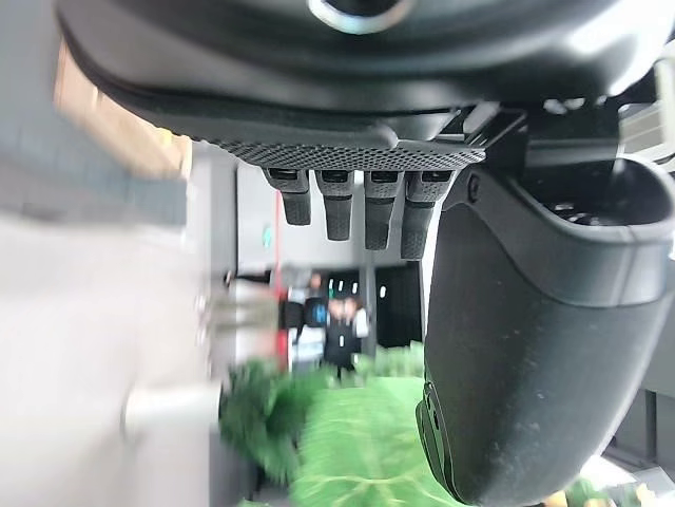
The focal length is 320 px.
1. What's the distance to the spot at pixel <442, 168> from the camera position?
About 9.0cm.
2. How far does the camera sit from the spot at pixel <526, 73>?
About 4.6cm.
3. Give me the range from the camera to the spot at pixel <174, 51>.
About 4.6cm.
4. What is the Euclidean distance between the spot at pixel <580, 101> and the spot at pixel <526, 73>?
About 1.3cm.
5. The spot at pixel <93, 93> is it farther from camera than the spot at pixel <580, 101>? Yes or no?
Yes.
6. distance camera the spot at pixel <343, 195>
About 15.3cm.
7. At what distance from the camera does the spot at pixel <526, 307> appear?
About 5.8cm.
